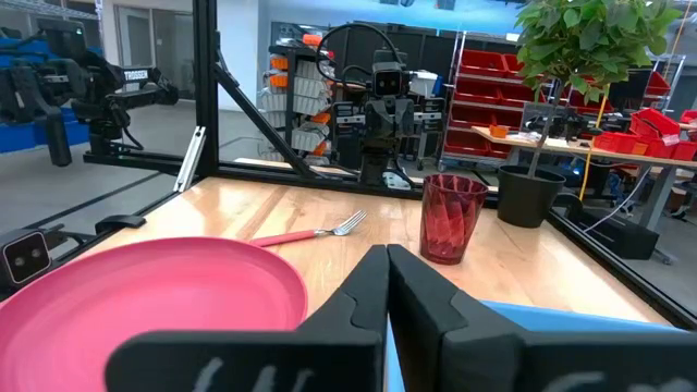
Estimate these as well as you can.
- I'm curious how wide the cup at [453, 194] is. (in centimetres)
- 7.2 centimetres
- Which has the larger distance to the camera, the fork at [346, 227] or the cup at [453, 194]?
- The fork
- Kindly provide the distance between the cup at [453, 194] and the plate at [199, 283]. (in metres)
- 0.321 metres
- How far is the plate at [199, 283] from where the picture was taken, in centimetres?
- 38.5 centimetres
